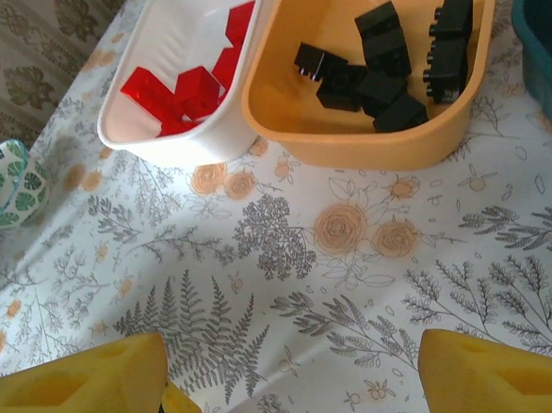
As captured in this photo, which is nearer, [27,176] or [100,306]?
[100,306]

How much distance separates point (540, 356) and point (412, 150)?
0.17 m

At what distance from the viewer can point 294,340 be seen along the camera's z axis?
0.835ft

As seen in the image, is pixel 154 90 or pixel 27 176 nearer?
pixel 154 90

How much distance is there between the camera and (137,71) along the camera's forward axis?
363 mm

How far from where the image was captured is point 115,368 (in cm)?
7.2

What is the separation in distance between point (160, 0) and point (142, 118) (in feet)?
0.47

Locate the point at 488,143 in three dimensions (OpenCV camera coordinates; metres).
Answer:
(0.145, -0.043, 0.246)

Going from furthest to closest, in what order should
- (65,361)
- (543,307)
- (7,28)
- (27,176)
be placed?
1. (7,28)
2. (27,176)
3. (543,307)
4. (65,361)

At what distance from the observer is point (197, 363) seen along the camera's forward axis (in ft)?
0.93

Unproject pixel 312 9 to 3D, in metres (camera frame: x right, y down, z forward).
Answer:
(0.034, -0.182, 0.339)

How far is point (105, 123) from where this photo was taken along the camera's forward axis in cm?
36.0

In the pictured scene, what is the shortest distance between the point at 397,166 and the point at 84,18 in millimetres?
638

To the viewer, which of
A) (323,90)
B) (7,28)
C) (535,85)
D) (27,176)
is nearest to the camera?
(535,85)

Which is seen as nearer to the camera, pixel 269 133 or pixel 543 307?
pixel 543 307

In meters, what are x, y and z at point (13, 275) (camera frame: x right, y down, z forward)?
(-0.310, 0.081, 0.440)

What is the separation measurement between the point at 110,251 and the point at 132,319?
0.08 m

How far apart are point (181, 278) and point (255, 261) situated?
0.07m

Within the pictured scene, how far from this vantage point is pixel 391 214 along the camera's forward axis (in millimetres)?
258

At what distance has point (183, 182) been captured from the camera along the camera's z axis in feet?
1.21

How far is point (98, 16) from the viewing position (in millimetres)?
655

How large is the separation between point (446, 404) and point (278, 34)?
0.955ft

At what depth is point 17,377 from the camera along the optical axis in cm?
7.0
